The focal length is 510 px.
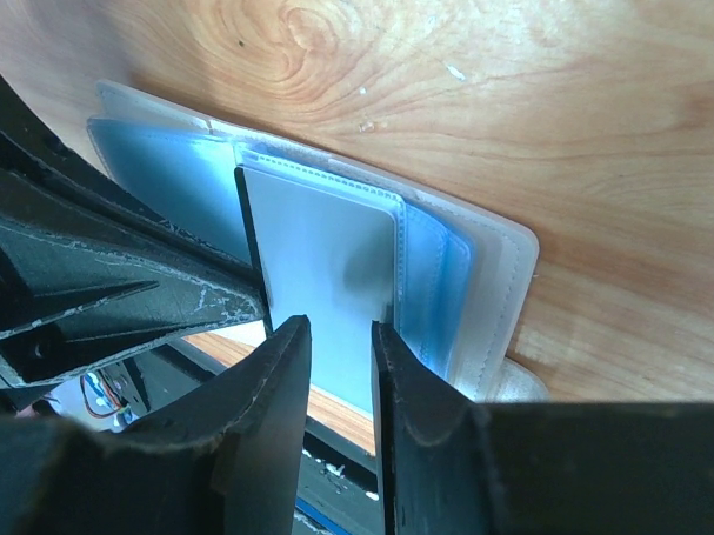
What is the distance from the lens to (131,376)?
35.5 cm

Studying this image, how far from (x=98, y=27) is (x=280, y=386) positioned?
0.479 ft

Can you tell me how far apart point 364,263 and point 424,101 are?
0.157 feet

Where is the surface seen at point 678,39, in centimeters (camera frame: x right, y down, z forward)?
(5.0, -3.5, 7.7)

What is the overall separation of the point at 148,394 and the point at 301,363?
0.28 metres

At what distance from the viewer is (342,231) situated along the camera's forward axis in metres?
0.14

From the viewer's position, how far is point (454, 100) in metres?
0.10

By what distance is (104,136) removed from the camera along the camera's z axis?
17.8 centimetres

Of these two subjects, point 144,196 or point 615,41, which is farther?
point 144,196

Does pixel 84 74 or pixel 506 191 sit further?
pixel 84 74

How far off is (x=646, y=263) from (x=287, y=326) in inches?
3.43

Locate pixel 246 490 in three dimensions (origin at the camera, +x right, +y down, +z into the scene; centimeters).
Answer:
(-1.6, 3.2, 7.3)

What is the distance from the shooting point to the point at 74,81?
0.20m

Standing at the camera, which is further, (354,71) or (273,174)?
(273,174)

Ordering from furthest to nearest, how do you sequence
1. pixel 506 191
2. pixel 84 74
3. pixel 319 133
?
1. pixel 84 74
2. pixel 319 133
3. pixel 506 191

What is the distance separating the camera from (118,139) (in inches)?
6.86

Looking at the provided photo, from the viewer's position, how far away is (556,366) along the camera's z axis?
0.13 meters

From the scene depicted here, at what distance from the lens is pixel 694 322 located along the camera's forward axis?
0.324 feet

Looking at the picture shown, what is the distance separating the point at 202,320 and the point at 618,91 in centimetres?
13.8

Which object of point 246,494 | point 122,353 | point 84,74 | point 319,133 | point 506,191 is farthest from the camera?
point 84,74

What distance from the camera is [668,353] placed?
0.347ft

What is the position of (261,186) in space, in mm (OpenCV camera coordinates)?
(-28, -23, 146)
